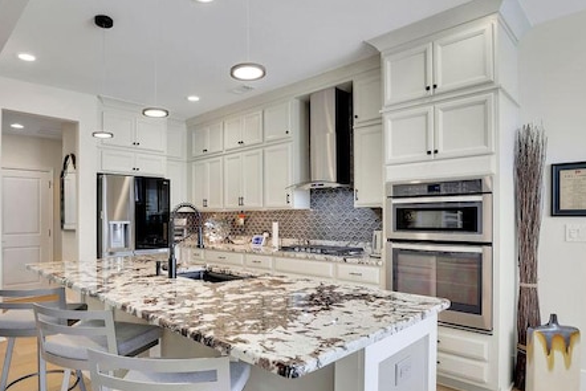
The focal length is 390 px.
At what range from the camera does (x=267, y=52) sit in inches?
135

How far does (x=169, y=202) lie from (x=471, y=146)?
375 centimetres

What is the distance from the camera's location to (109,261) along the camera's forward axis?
2.69 meters

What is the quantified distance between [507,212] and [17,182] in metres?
6.63

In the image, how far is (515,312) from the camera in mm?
2960

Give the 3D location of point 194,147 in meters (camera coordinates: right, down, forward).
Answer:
(-1.43, -0.67, 5.48)

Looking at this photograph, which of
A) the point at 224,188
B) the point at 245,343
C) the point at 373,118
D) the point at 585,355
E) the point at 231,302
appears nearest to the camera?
the point at 245,343

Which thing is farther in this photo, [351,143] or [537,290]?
[351,143]

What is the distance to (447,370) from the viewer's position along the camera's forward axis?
2822mm

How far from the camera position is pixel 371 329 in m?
1.18

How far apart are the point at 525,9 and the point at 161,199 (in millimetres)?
4121

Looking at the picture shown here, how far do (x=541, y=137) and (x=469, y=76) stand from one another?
28.9 inches

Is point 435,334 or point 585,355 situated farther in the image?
point 585,355

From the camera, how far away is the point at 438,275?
2.92 m

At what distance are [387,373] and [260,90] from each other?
12.3ft

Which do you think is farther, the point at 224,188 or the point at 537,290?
the point at 224,188

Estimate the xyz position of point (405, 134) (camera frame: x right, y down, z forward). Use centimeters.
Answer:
(84, -45, 311)

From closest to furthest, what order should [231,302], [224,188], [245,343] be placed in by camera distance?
1. [245,343]
2. [231,302]
3. [224,188]

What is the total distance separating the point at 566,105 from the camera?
302 centimetres

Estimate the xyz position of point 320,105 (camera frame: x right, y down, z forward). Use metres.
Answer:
(0.26, -0.91, 4.12)

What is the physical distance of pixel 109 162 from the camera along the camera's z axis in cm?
443

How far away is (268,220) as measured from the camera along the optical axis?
507cm

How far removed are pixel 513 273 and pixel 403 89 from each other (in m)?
1.59
